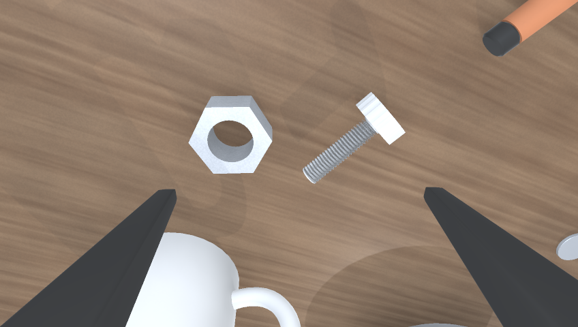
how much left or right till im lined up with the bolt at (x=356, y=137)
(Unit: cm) right: 2.7 cm
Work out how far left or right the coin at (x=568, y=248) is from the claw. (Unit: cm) right: 17.5 cm
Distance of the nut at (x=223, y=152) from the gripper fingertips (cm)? 5.1 cm
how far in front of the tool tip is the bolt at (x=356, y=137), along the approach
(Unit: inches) 1.3 in
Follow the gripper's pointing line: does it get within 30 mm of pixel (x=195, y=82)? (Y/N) N
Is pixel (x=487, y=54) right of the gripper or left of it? right
